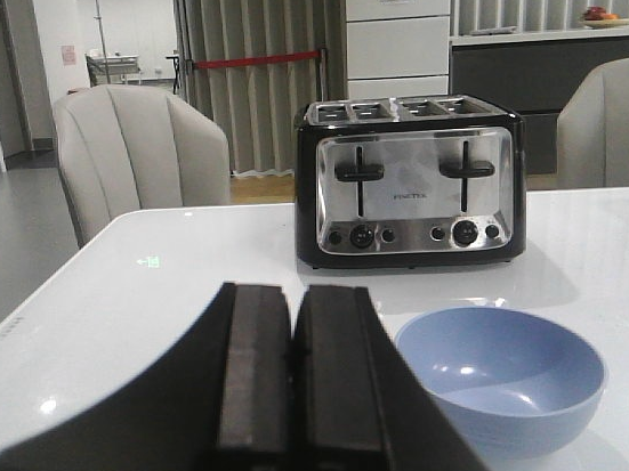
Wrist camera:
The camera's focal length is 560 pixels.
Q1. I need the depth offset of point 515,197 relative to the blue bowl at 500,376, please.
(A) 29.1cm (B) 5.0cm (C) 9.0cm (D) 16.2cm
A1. (D)

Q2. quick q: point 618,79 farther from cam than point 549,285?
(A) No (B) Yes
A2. (B)

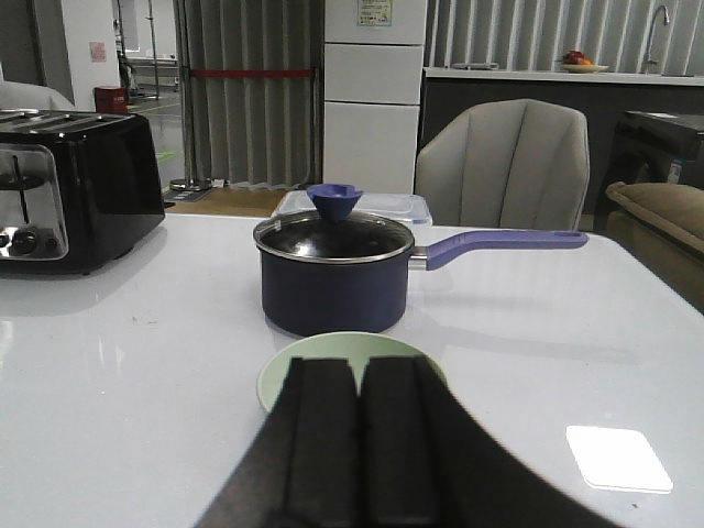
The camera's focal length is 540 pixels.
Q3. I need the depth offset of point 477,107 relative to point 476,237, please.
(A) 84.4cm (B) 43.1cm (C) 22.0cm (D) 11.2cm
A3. (A)

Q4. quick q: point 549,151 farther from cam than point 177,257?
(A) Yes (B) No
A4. (A)

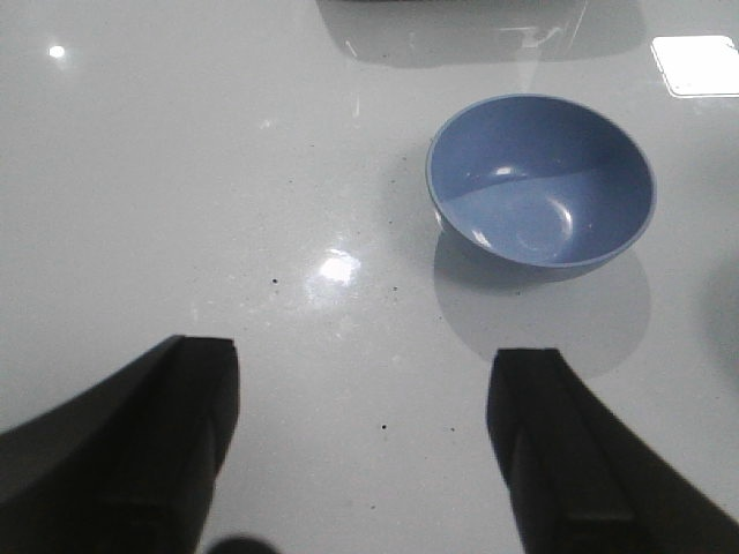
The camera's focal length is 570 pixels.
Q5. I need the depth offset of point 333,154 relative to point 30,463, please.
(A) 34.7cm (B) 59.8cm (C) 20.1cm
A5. (A)

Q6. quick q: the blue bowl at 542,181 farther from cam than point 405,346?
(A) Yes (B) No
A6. (A)

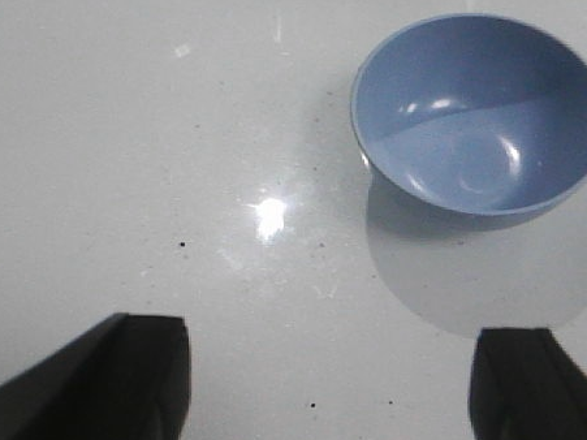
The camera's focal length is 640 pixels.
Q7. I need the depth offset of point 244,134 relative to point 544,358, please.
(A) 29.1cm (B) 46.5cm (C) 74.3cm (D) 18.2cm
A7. (A)

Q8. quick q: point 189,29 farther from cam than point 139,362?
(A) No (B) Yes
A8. (B)

